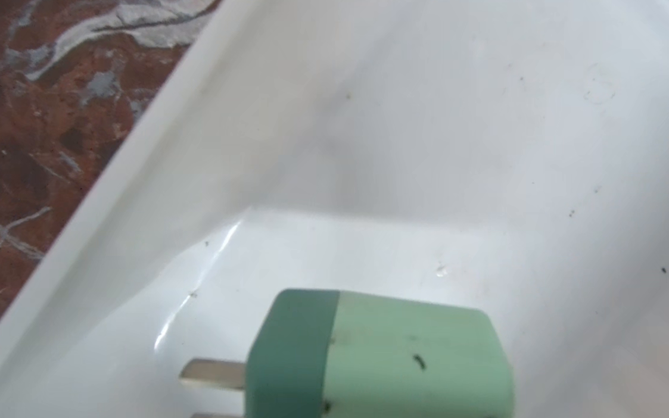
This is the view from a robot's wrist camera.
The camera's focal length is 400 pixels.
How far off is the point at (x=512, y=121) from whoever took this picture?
13.0 centimeters.
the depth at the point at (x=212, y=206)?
13.6 centimeters.
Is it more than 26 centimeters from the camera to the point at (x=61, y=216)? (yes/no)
No.
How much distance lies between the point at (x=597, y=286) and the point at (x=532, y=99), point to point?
6.6 centimeters.
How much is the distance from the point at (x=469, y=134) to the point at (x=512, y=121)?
1.5 centimeters.
